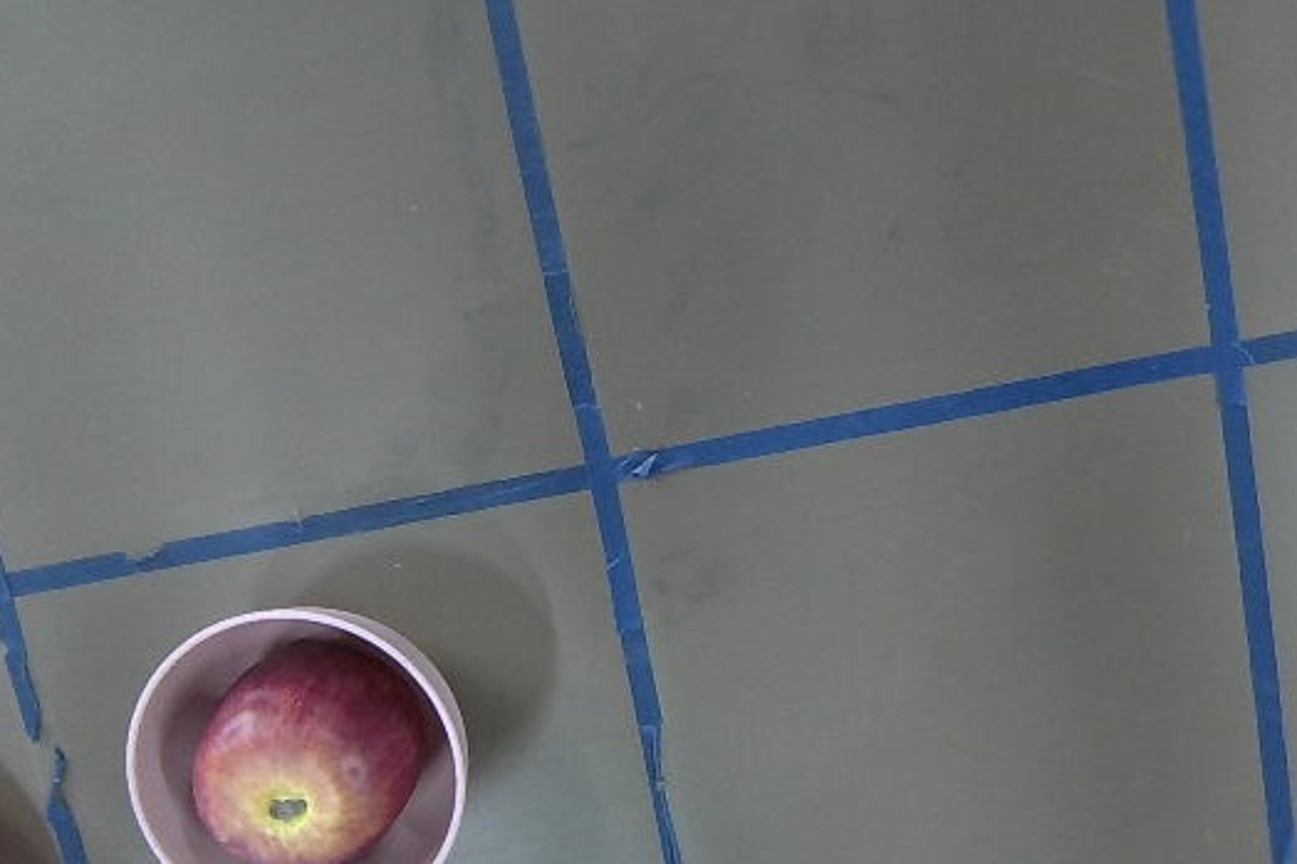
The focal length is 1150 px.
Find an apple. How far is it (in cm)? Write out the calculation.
Pixel: (310, 751)
Edge pixels: (213, 716), (407, 799)
Size in pixels = √((407 - 213)² + (799 - 716)²) = 211 px
Physical size ≈ 7.0 cm
Distance = focal length × physical size / size in pixels = 1150 × 7.0 / 211 = 38.2 cm
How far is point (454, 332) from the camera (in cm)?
42.4
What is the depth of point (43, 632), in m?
0.45
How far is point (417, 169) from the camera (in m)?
0.41
